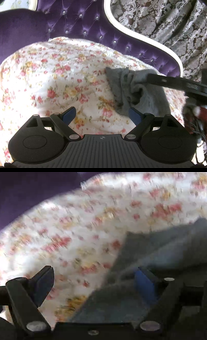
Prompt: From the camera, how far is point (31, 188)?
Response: approx. 506 millimetres

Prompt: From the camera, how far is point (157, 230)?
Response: approx. 293 millimetres

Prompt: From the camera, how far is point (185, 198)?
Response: approx. 329 millimetres

